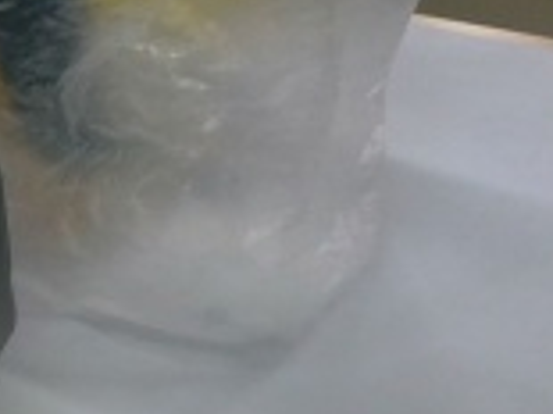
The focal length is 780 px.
1. What's the depth to the spot at pixel <41, 412> (mm)? Number only.
253
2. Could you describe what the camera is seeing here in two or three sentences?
A crinkled, see-through plastic bag or wrapper rests on a plain white surface, with blurry dark, yellow and orange patches showing at its upper left. A dark grey shape pokes in at the left edge, and a brownish area is visible beyond the surface at the top right. The whole picture is quite blurry.
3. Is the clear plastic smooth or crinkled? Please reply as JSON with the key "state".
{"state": "crinkled"}
4. From where the camera stands, is the point at <33, 44> or the spot at pixel <526, 176> closer?
point at <33, 44>
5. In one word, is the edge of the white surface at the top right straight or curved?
Straight
